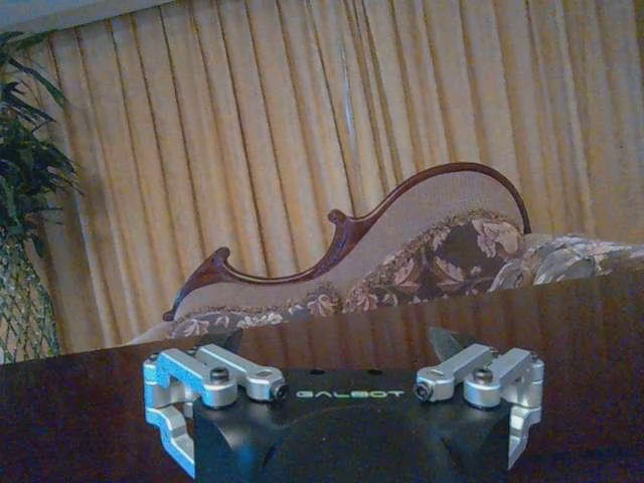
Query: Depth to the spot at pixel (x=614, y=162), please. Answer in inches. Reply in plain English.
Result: In this image, the depth of the spot at pixel (x=614, y=162) is roughly 84.1 in.
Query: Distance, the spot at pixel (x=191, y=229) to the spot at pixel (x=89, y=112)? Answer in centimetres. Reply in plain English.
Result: From the spot at pixel (x=191, y=229) to the spot at pixel (x=89, y=112) it is 96.7 cm.
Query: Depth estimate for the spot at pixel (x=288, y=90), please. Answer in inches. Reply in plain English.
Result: The depth of the spot at pixel (x=288, y=90) is 88.9 in.
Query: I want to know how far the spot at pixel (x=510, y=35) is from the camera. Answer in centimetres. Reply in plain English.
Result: The spot at pixel (x=510, y=35) appears at a camera distance of 213.7 cm.
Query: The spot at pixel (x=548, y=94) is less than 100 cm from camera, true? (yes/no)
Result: no
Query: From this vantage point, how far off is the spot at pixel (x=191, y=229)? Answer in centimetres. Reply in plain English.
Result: The range from the camera to the spot at pixel (x=191, y=229) is 239.9 cm.
